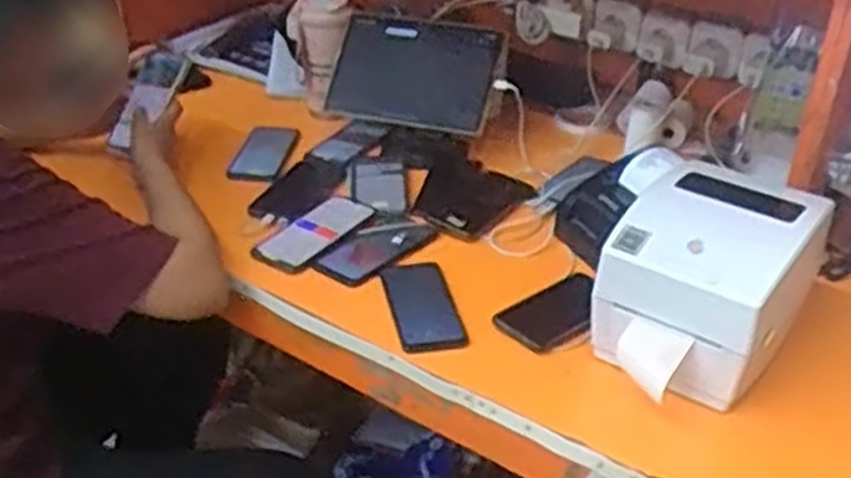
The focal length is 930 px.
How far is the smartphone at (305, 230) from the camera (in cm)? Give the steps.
Opposite edges: (269, 265), (358, 203)
True size parallel to the image plane ~ 14.1 cm
Size in the image = sqrt((358 - 269)**2 + (265 - 203)**2) = 108 px
Depth = focal length * true size / size in the image = 930 * 14.1 / 108 = 121.4 cm
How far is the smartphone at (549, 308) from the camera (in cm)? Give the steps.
Opposite edges: (496, 328), (591, 278)
True size parallel to the image plane ~ 12.5 cm
Size in the image = sqrt((591 - 496)**2 + (328 - 278)**2) = 107 px
Depth = focal length * true size / size in the image = 930 * 12.5 / 107 = 108.6 cm
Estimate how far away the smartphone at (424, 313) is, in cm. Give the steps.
Opposite edges: (410, 265), (438, 351)
True size parallel to the image plane ~ 10.6 cm
Size in the image = sqrt((438 - 410)**2 + (351 - 265)**2) = 90 px
Depth = focal length * true size / size in the image = 930 * 10.6 / 90 = 109.5 cm
